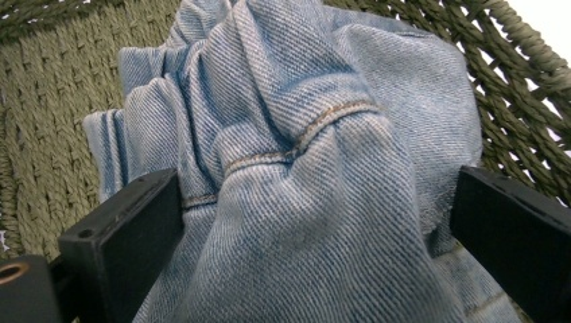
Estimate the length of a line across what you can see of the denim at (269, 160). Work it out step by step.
Real span ≈ 12.7 cm
Opposite edges: (96, 160), (477, 160)
Span in the image = 477 − 96 = 381 px
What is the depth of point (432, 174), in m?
0.084
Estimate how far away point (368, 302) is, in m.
0.065
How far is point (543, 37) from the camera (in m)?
0.189
